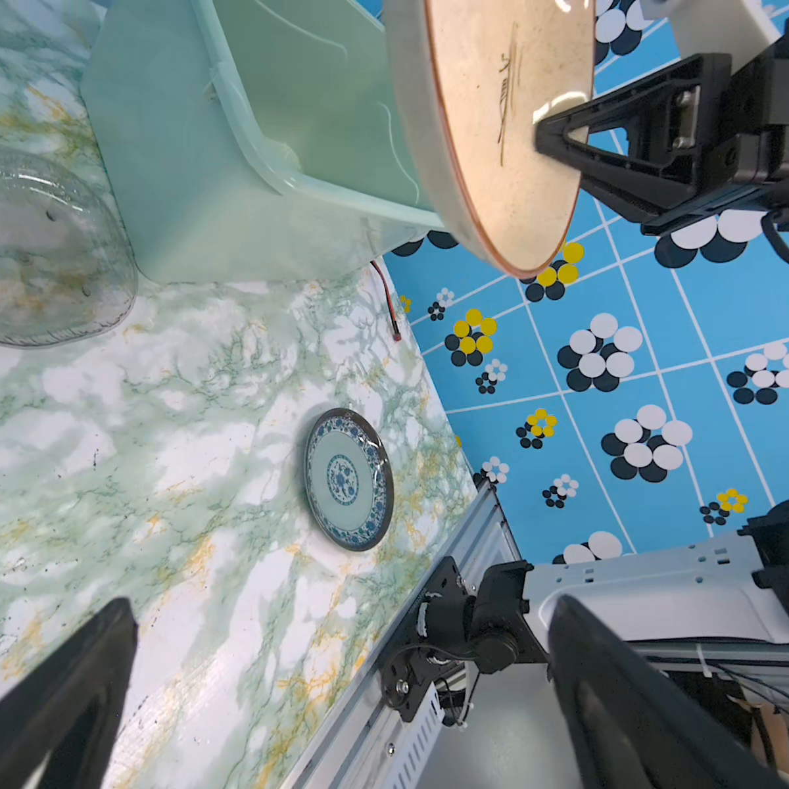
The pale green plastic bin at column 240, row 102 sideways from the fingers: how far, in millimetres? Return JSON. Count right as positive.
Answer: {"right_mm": -58}
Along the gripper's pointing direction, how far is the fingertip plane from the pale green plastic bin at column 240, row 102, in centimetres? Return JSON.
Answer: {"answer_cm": 25.4}
